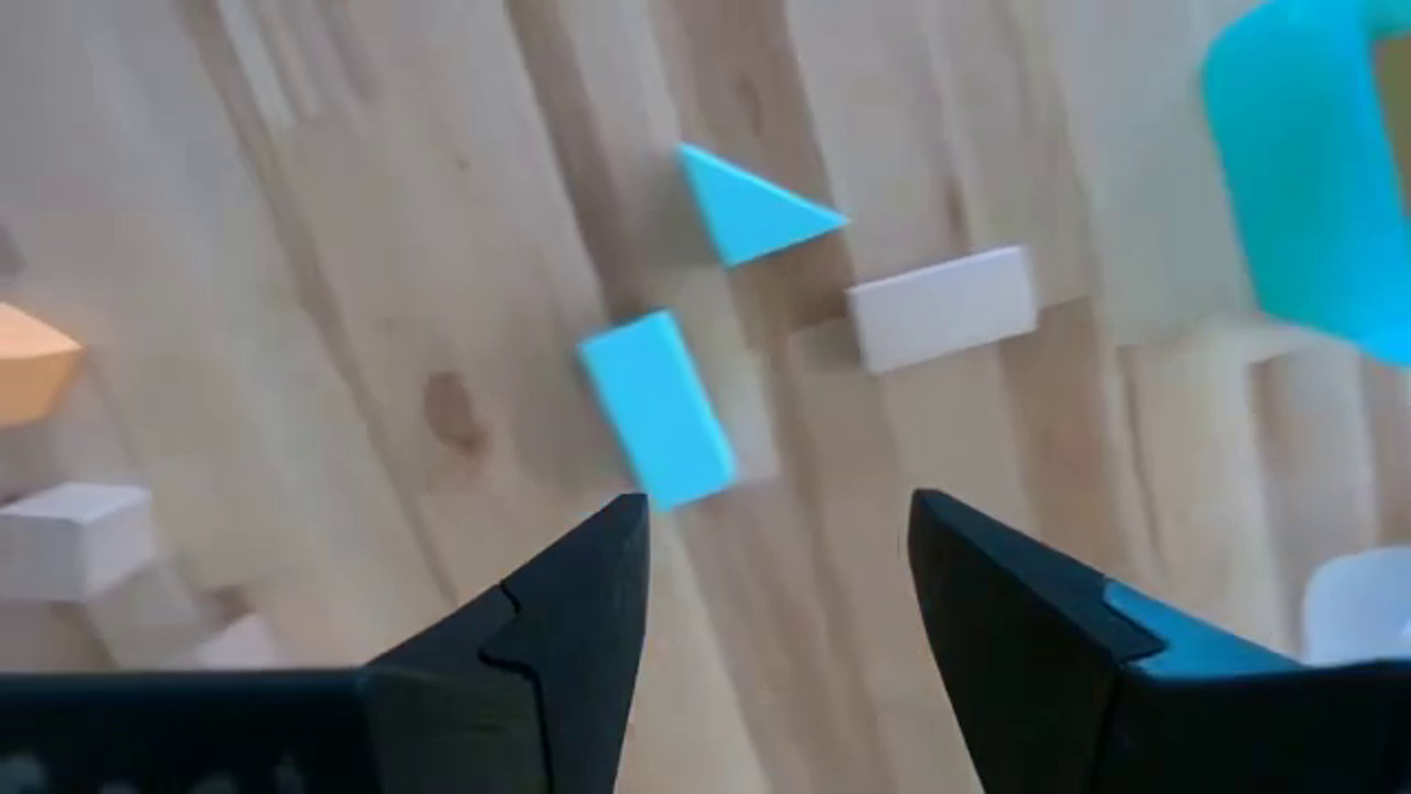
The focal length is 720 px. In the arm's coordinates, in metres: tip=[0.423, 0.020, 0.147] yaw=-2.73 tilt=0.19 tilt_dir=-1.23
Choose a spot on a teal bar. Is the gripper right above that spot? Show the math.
Teal bar: at (658, 406)
Where the gripper would land: (744, 377)
Error right in the image ≈ -0.029 m
Error up in the image ≈ -0.005 m
Image right, in the arm's axes = (cos(yaw), sin(yaw)) = (cos(-2.73), sin(-2.73)) = (-0.916, -0.400)
Image up, in the arm's axes = (-sin(yaw), cos(yaw)) = (0.400, -0.916)
Move = error right × image right + error up × image up = -0.029 × (-0.916, -0.400) + (-0.005) × (0.400, -0.916) = (0.025, 0.016) m
Goal = tip + move = (0.423, 0.020) + (0.025, 0.016) = (0.448, 0.036) m
Length of the move = √(0.025² + 0.016²) = 0.030 m
Lined up (within 0.02 m)? 0.030 ≥ 0.02, so no
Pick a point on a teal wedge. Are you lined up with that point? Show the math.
Teal wedge: at (752, 208)
Where the gripper would land: (744, 377)
Error right in the image ≈ 0.001 m
Error up in the image ≈ 0.056 m
Image right, in the arm's axes = (cos(yaw), sin(yaw)) = (cos(-2.73), sin(-2.73)) = (-0.916, -0.400)
Image up, in the arm's axes = (-sin(yaw), cos(yaw)) = (0.400, -0.916)
Move = error right × image right + error up × image up = 0.001 × (-0.916, -0.400) + 0.056 × (0.400, -0.916) = (0.021, -0.052) m
Goal = tip + move = (0.423, 0.020) + (0.021, -0.052) = (0.444, -0.032) m
Length of the move = √(0.021² + (-0.052)²) = 0.056 m
Lined up (within 0.02 m)? 0.056 ≥ 0.02, so no
